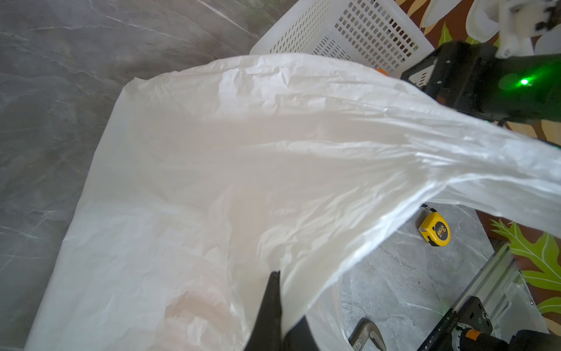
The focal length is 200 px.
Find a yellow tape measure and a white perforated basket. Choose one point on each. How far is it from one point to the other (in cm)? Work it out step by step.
Yellow tape measure: at (435, 228), depth ~ 40.1 cm
White perforated basket: at (365, 32), depth ~ 42.3 cm
Difference across the image ~ 41.3 cm
Depth difference = 42.3 - 40.1 = 2.2 cm
Total distance = sqrt(difference across the image**2 + depth difference**2) = sqrt(41.3**2 + 2.2**2) = 41.4 cm
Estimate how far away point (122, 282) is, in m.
0.209
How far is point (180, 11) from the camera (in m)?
0.340
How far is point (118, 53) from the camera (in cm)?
29.0
